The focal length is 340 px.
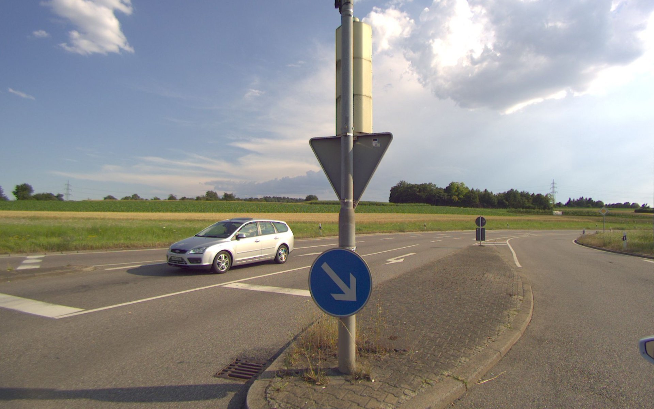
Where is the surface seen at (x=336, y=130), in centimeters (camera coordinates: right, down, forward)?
(7, -76, 344)

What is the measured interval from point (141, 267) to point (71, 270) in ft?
5.21

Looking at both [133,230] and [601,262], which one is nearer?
[601,262]

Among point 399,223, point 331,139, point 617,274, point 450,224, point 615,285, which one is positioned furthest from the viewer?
point 450,224

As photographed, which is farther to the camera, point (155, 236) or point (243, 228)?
point (155, 236)

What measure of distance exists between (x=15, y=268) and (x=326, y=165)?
9.90 m

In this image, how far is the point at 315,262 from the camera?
11363 millimetres

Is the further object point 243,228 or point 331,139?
point 243,228

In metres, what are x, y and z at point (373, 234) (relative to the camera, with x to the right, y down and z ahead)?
(3.90, 2.30, 29.45)

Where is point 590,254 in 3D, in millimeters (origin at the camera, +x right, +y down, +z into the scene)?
(12444, 2158, 15972)

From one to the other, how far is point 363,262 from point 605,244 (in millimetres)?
18121

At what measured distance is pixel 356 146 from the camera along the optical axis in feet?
10.7

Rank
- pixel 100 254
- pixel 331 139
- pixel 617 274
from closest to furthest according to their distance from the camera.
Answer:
1. pixel 331 139
2. pixel 617 274
3. pixel 100 254

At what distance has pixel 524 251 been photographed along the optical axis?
16.5m

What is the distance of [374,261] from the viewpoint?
1202 cm

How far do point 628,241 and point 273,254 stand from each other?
21.4m

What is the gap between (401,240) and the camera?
23.0m

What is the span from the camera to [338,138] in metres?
3.37

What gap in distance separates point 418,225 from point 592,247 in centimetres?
2223

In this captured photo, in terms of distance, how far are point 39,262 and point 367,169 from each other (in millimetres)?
11880

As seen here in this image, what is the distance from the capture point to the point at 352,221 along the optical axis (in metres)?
3.07

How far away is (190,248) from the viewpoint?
906 centimetres

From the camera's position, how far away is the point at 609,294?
6.94 metres
